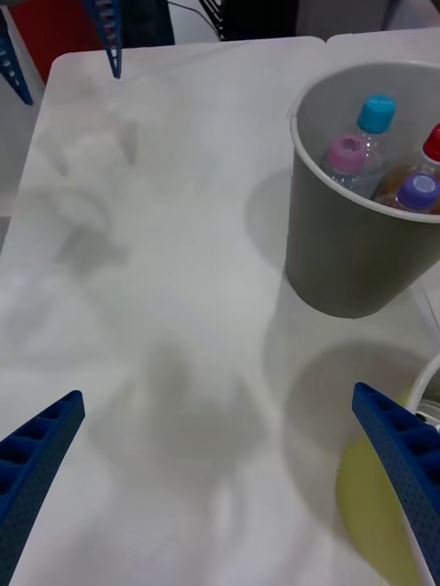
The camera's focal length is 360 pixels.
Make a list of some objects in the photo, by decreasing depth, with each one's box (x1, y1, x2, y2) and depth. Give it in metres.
bottle with blue cap: [354, 94, 396, 199], 0.341 m
gray bucket: [286, 61, 440, 318], 0.339 m
bottle with pink cap: [321, 134, 367, 192], 0.313 m
bottle with purple cap: [376, 173, 440, 213], 0.295 m

